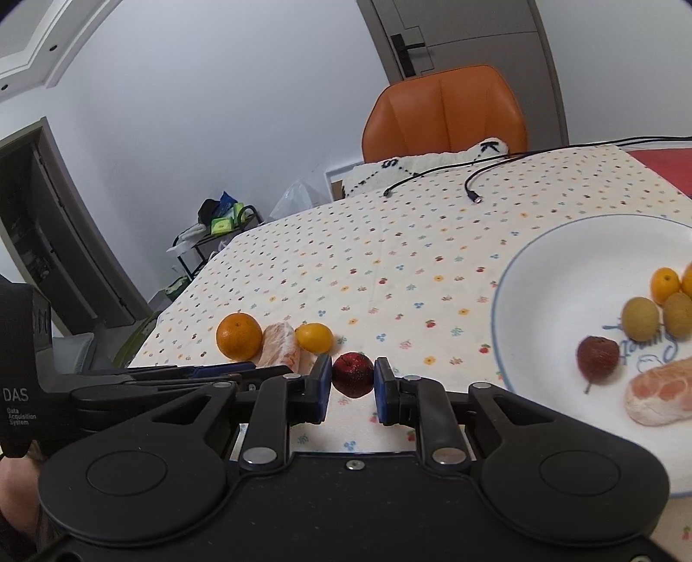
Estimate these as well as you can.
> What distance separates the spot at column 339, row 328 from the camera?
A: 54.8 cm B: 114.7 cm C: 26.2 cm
C
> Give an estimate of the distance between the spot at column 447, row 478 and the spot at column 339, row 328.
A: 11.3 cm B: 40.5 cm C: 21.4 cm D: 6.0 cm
C
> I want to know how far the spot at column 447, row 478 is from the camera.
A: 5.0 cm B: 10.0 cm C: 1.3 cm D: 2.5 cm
A
